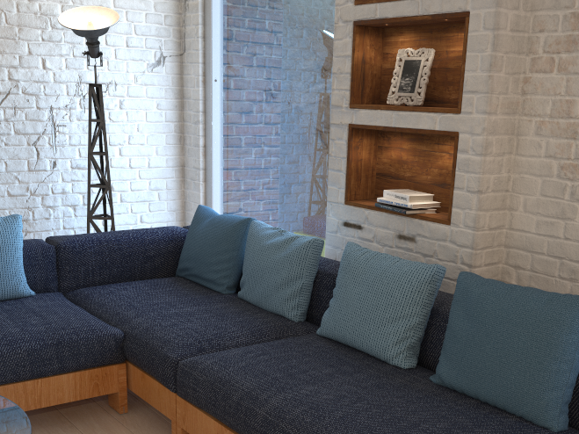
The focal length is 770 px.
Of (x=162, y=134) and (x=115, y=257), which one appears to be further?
(x=162, y=134)

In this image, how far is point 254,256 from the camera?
11.9 ft

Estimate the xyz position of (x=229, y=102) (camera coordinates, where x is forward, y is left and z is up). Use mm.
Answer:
(5011, 374, 706)

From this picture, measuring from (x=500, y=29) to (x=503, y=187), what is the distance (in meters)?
0.59

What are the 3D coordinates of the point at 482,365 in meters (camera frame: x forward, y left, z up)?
(2.45, -0.63, -0.48)

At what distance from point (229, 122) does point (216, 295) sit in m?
1.57

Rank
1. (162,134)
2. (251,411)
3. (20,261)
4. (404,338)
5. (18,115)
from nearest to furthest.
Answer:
(251,411) → (404,338) → (20,261) → (18,115) → (162,134)

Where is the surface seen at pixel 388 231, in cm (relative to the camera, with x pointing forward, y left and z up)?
(346, -45, -7)

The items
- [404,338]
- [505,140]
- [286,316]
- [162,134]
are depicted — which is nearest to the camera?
[404,338]

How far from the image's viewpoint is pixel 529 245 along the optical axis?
10.0ft

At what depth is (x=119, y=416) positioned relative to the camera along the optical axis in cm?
331

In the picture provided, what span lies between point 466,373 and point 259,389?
0.70 m

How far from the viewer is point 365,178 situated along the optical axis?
3.74 metres

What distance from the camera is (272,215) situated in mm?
4698

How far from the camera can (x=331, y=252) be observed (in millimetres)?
3810

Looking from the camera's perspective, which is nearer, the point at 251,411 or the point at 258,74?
the point at 251,411

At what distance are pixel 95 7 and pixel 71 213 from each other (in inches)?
48.9

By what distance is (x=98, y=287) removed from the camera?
3901mm

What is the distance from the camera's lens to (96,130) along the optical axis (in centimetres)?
465

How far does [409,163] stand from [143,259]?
1.52 m

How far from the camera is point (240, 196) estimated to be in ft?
16.4

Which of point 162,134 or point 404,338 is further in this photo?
point 162,134

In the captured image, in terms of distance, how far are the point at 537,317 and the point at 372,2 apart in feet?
5.65
